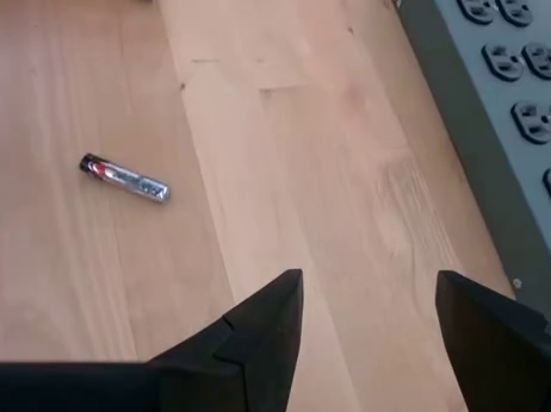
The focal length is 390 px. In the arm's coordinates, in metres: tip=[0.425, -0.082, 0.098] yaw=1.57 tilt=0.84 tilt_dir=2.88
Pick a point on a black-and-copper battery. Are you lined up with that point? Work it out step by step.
Black-and-copper battery: pixel (104, 170)
Going straight down, the gripper lands at: (300, 335)
Gap right in the image ~ -0.104 m
Gap up in the image ~ 0.071 m
Image right, in the arm's axes = (cos(yaw), sin(yaw)) = (cos(1.57), sin(1.57)) = (0.001, 1.000)
Image up, in the arm's axes = (-sin(yaw), cos(yaw)) = (-1.000, 0.001)
Move = gap right * image right + gap up * image up = -0.104 * (0.001, 1.000) + 0.071 * (-1.000, 0.001) = (-0.071, -0.104) m
Target = tip + move = (0.425, -0.082) + (-0.071, -0.104) = (0.354, -0.186) m
Distance to move = sqrt((-0.071)**2 + (-0.104)**2) = 0.126 m
Lined up (within 0.02 m)? 0.126 >= 0.02, so no
